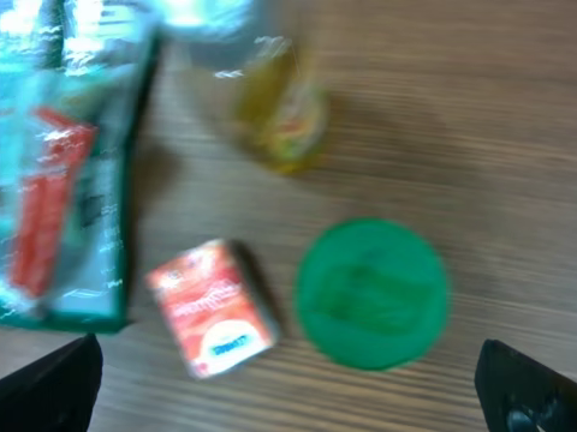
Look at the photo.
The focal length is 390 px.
### Gripper needs clearance from the bottle. Right or left?
right

### From what you can see on screen, is the bottle up or down from the orange-red printed snack packet?
up

### are your jaws right of the orange-red printed snack packet? Write 1 for yes and 0 for no.
1

